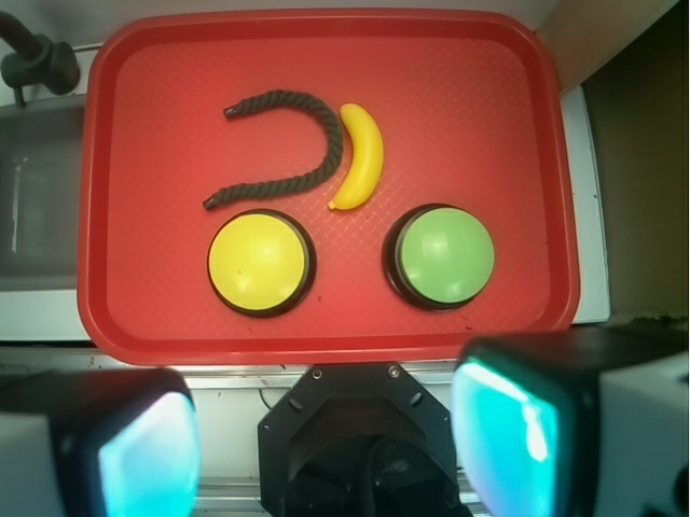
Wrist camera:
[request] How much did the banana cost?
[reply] The photo can't tell us what the banana cost.
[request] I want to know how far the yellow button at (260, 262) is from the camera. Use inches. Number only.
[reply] 10.1
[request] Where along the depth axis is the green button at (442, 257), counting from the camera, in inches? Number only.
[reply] 10.0
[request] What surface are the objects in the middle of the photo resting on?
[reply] They are resting on a red tray with rounded corners and a raised rim.
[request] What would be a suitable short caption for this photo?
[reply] A curved dark rope, a banana and two round buttons seen from above.
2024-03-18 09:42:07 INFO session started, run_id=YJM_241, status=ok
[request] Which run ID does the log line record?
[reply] The log line records the run ID YJM_241.
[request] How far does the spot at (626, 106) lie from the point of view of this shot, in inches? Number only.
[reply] 9.9
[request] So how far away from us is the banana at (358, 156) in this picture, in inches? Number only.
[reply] 10.8
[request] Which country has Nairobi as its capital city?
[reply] Nairobi is the capital city of Kenya.
